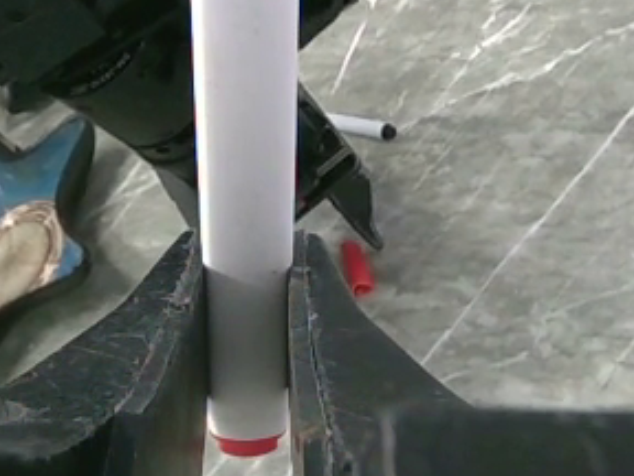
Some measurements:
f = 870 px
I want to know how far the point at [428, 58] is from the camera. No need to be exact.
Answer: 0.53 meters
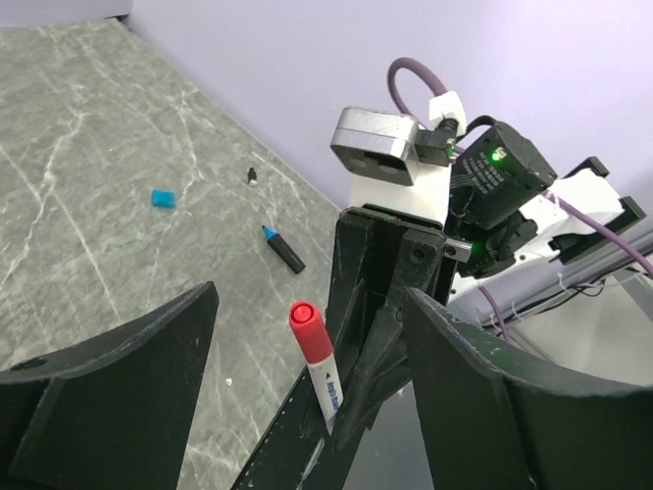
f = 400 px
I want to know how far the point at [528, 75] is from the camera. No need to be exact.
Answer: 0.61 meters
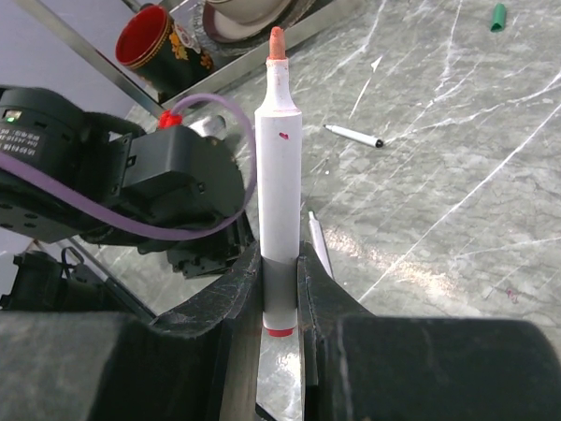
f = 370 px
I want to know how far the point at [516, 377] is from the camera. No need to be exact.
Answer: 0.03 meters
